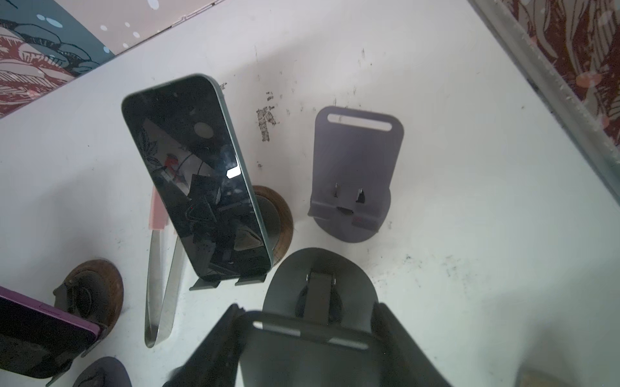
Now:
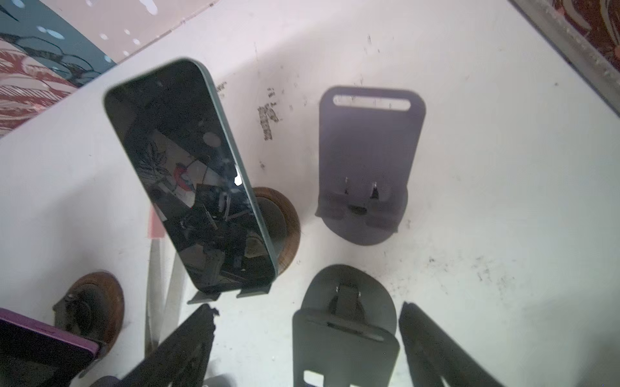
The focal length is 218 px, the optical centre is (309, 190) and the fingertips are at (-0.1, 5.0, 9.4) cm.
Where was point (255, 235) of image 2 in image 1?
[247, 229]
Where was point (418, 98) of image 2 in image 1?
[398, 122]
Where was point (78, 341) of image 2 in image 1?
[82, 323]
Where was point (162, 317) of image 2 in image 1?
[161, 303]
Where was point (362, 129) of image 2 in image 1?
[350, 143]
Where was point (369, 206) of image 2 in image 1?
[355, 209]
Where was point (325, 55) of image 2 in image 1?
[322, 64]
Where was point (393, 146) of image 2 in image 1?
[376, 160]
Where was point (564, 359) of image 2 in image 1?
[512, 343]
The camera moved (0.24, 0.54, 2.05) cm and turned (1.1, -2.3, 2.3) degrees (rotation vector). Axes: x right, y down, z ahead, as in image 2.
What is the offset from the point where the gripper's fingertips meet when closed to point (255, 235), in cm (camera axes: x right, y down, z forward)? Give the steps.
Match in image 1: (247, 229)
Lens distortion: small
With the camera's turn undone = (247, 229) rotated by (-1.1, 2.3, -2.3) degrees = (258, 235)
Parallax in x = 258 - 255 = 3 px, too small to triangulate
Depth by eye ≈ 14.9 cm
Right of the camera ≈ -3.7 cm
Down from the camera ≈ 2.9 cm
Offset = (right, down, depth) - fingertips = (-3.7, 2.9, 14.9) - (-0.1, 5.0, 9.4) = (-3.6, -2.1, 5.5) cm
Between the fingers? no
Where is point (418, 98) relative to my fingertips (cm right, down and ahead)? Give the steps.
Match in image 1: (398, 122)
Lens distortion: small
With the camera's turn undone = (398, 122) rotated by (-1.1, 2.3, -2.3) degrees = (405, 122)
Parallax in y = 122 - 98 = 24 px
Pixels from centre = 122 - 190 = -68 px
Depth = (focal length · move down - pixels from centre · move ahead) / parallax = (218 · 0.54 - (-68) · 2.05) / 24 = (117.72 - (-139.4)) / 24 = 257.12 / 24 = 10.7 cm
Right of the camera ≈ 5.4 cm
Down from the camera ≈ -4.2 cm
Offset = (right, down, depth) - fingertips = (5.4, -4.2, 10.7) - (-0.1, 5.0, 9.4) = (5.5, -9.2, 1.3) cm
Between the fingers? no
